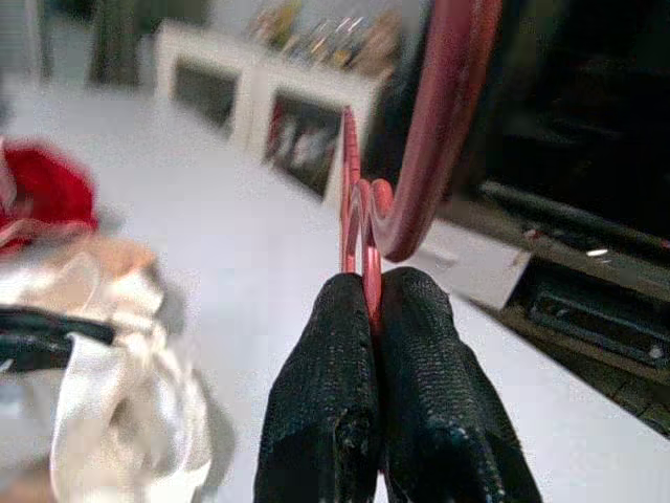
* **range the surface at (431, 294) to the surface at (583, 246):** 1203 mm
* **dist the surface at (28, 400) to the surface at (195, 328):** 162 mm
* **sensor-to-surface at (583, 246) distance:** 1104 mm
